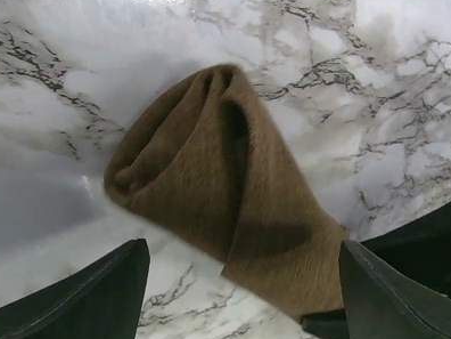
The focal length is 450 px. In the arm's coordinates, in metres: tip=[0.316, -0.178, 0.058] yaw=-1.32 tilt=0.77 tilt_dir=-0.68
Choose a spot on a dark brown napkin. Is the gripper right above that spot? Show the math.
Dark brown napkin: pixel (204, 166)
Going straight down, the gripper lands at: (231, 241)
Offset right in the picture ~ -0.004 m
Offset up in the picture ~ 0.027 m
Picture right, in the arm's axes = (cos(yaw), sin(yaw)) = (cos(-1.32), sin(-1.32)) = (0.248, -0.969)
Picture up, in the arm's axes = (-sin(yaw), cos(yaw)) = (0.969, 0.248)
Move = offset right * picture right + offset up * picture up = -0.004 * (0.248, -0.969) + 0.027 * (0.969, 0.248) = (0.025, 0.011) m
Target = tip + move = (0.316, -0.178) + (0.025, 0.011) = (0.341, -0.167) m
Length of the move = sqrt(0.025**2 + 0.011**2) = 0.027 m
Lined up (within 0.02 m)? 0.027 >= 0.02, so no
